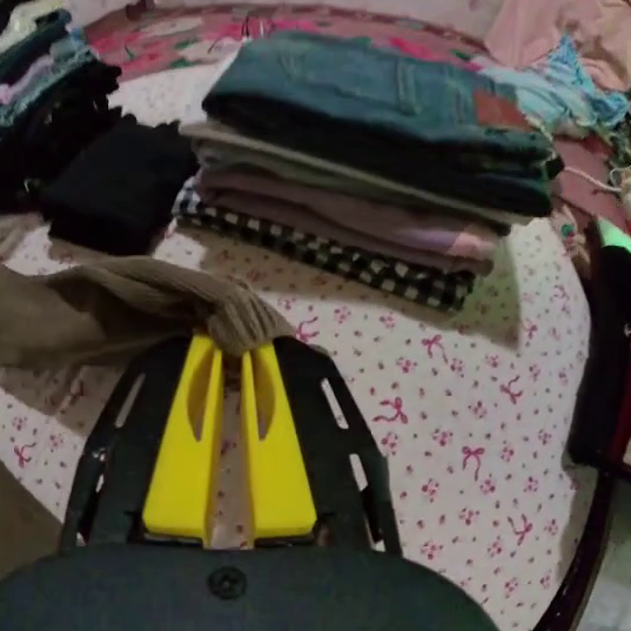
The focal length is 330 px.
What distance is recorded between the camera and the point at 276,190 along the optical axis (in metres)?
0.31

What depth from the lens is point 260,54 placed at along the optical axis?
276mm

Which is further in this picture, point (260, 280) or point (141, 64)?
point (141, 64)

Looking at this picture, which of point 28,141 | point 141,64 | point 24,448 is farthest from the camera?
point 141,64

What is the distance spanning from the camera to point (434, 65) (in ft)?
1.08

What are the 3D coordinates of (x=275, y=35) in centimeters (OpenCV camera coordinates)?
(-2.4, -33.1, 31.1)

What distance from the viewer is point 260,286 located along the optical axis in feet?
1.13

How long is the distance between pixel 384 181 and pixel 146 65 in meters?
1.24

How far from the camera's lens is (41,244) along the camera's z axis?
0.35m

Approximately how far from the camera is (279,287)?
346 millimetres

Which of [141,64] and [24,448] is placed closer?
[24,448]

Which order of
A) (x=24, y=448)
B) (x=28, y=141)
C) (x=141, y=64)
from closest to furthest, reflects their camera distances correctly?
(x=24, y=448), (x=28, y=141), (x=141, y=64)

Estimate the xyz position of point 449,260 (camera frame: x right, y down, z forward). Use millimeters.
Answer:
(134, -54, 319)

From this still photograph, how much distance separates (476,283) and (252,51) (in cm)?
35.4

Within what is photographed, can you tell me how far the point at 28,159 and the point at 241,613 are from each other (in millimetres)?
542

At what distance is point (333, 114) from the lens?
0.24 m

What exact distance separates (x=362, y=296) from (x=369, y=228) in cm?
7.3

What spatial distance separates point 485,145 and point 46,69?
1.891ft

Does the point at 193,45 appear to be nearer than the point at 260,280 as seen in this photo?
No

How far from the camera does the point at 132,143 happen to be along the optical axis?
1.272 ft

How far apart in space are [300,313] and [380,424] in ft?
0.43

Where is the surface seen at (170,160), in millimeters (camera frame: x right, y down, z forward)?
(-185, -215, 387)

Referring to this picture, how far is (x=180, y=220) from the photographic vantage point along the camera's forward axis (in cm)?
38.1
